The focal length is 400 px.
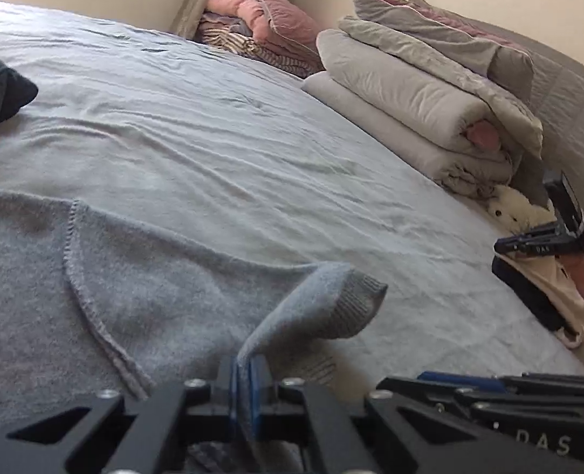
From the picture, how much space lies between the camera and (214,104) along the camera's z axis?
588 mm

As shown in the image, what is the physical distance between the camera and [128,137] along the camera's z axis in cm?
32.7

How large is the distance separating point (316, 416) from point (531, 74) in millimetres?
1207

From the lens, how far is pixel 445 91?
94.4 cm

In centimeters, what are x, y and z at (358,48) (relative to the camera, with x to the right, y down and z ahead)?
(21.6, -57.2, 112.2)

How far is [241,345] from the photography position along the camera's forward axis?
180 millimetres

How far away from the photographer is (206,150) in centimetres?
39.1

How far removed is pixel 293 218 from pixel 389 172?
1.479 ft

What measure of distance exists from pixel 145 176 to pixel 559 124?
56.42 inches

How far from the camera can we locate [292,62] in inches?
74.77

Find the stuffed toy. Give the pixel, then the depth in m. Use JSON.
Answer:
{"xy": [516, 213], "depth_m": 0.966}

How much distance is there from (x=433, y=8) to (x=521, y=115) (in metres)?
1.039

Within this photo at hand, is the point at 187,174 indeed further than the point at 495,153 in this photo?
No

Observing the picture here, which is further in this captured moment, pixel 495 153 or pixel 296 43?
pixel 296 43

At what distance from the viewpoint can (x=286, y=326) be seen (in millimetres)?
178

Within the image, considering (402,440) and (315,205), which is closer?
(402,440)

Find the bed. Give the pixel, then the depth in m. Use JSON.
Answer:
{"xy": [225, 143], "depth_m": 0.437}

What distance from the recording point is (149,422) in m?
0.074

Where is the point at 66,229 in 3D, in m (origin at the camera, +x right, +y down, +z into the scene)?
(-0.114, -0.006, 0.183)
